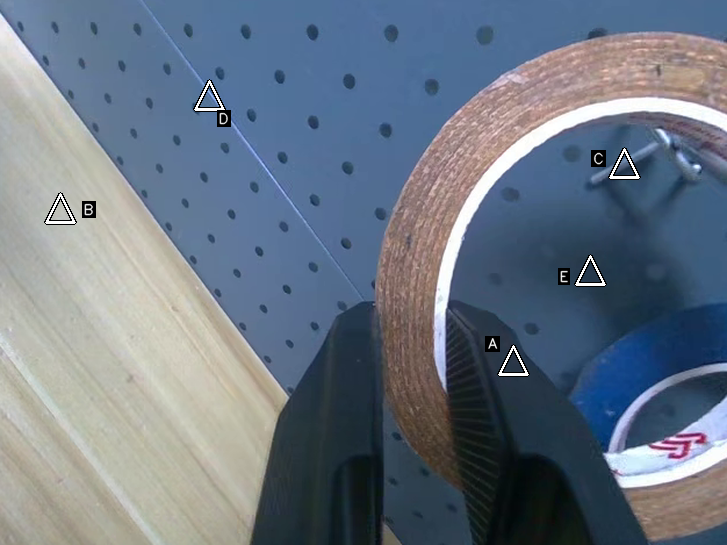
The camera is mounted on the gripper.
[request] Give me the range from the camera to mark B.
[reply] 0.236 metres
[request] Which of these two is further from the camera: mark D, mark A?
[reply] Mark D
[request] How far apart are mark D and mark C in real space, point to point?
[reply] 0.184 metres
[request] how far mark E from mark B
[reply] 0.253 metres
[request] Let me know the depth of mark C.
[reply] 0.141 metres
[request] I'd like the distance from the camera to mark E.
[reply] 0.157 metres
